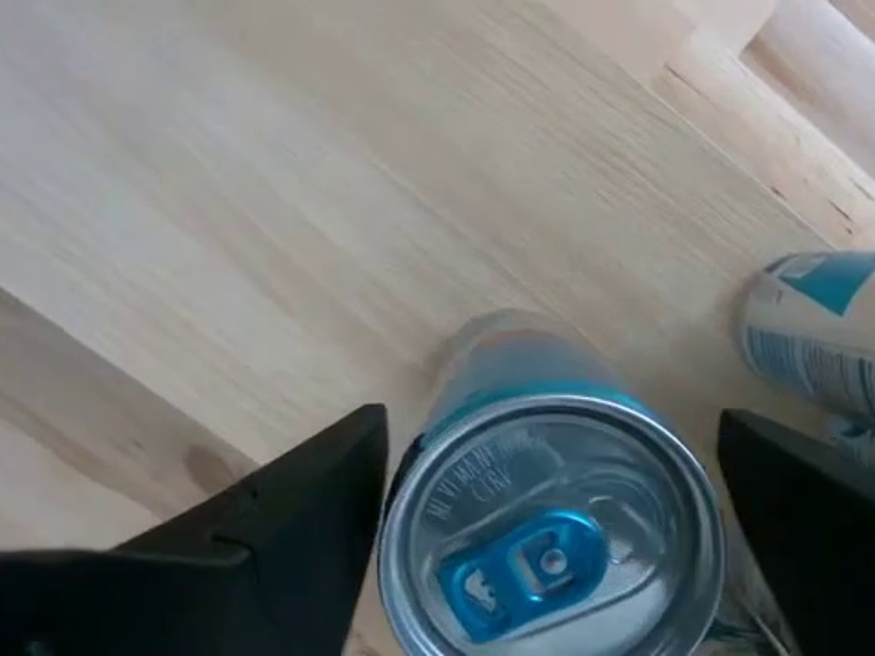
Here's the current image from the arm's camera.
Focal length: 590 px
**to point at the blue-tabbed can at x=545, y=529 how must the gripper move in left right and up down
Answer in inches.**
0.2 to the left, then 0.1 down

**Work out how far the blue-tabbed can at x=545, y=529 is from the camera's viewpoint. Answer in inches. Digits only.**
3.5

